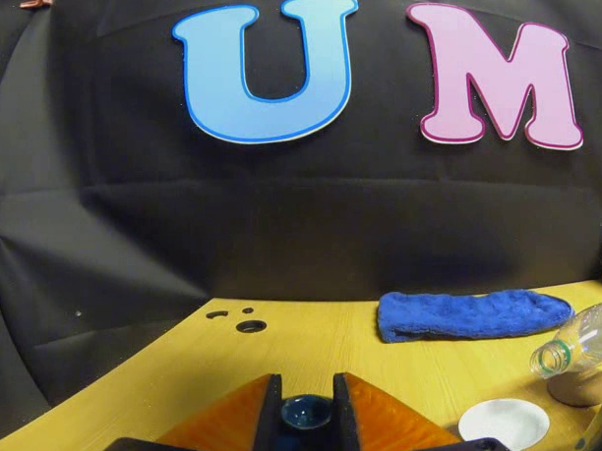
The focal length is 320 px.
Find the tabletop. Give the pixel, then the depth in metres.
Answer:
(321, 344), 0.456 metres

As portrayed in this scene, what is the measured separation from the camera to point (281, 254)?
1.927 feet

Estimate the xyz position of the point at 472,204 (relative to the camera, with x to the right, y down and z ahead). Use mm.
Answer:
(296, -42, 486)

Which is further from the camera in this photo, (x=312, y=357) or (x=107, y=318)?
(x=107, y=318)

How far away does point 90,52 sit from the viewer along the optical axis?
0.45 m

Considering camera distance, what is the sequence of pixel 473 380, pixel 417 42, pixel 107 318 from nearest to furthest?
pixel 473 380, pixel 417 42, pixel 107 318

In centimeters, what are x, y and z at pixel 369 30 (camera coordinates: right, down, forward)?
(11.2, -36.2, 41.5)

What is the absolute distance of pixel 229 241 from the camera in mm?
584

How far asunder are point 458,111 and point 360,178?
211mm

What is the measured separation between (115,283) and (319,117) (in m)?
0.56

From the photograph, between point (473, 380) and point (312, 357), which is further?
point (312, 357)

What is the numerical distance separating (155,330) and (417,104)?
29.09 inches

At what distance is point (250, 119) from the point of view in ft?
1.54

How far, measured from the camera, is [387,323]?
470mm

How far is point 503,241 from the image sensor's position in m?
0.50

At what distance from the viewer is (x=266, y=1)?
408mm

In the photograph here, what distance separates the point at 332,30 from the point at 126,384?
0.67m

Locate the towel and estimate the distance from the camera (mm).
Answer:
[471,314], 464 mm

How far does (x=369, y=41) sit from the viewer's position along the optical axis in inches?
16.60

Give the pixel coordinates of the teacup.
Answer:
(504, 424)
